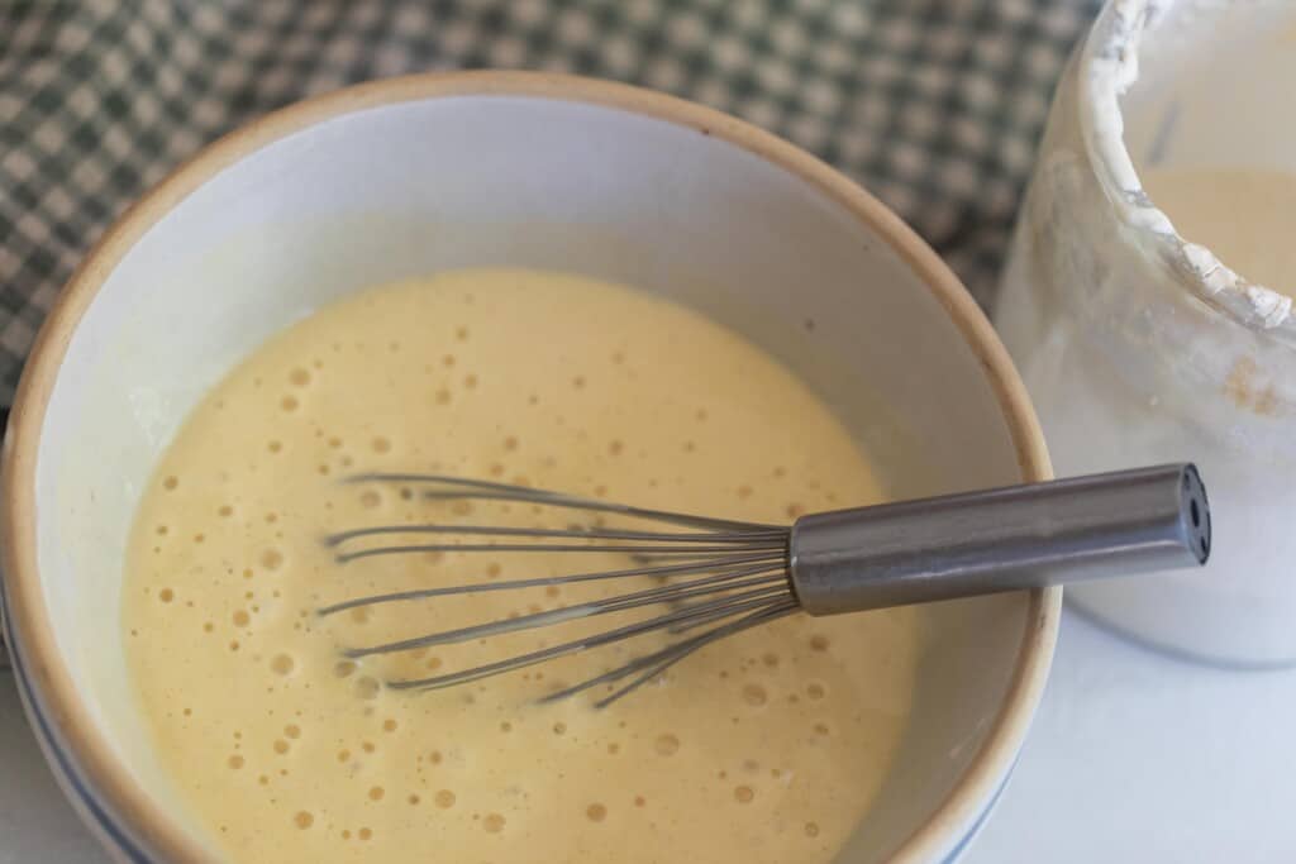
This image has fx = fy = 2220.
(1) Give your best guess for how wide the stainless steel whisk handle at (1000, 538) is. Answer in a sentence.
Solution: To grasp the stainless steel whisk handle at (1000, 538), the gripper must open about 2 cm.
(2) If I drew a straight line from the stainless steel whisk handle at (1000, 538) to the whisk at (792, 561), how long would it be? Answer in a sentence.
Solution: The stainless steel whisk handle at (1000, 538) and the whisk at (792, 561) sit about 5 cm from each other.
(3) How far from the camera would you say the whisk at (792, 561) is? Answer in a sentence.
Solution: Looking through the camera, the whisk at (792, 561) is about 52 cm away.
